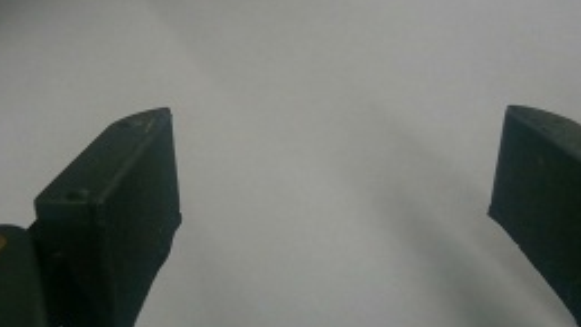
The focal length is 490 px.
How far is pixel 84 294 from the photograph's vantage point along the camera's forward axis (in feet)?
0.245

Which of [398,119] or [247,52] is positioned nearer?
[398,119]

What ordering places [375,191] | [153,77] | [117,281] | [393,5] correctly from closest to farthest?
[117,281], [375,191], [393,5], [153,77]

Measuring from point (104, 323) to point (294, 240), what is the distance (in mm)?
93

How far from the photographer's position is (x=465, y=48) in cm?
17.4

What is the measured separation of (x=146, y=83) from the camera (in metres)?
0.223

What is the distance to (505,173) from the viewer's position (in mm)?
102

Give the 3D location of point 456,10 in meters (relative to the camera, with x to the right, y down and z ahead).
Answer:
(0.063, -0.059, 0.182)

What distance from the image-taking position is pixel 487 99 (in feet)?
0.531

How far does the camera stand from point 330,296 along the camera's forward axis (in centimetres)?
15.2

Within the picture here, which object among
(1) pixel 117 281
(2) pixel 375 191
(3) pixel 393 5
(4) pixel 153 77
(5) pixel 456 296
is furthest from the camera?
(4) pixel 153 77

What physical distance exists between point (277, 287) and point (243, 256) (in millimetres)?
17

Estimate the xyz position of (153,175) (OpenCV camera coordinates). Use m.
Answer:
(-0.026, 0.002, 0.092)

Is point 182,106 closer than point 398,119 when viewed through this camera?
No

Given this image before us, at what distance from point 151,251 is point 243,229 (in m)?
0.083

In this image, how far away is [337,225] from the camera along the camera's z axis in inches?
6.34

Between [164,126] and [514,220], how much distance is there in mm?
74

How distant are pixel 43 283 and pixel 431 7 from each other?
16.8 centimetres

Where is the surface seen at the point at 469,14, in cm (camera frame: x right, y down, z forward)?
(6.7, -5.6, 17.9)

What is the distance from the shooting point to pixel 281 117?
188 millimetres

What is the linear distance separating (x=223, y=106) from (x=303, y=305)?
0.293ft

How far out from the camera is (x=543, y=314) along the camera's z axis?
0.129m

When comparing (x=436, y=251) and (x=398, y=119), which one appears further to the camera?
(x=398, y=119)
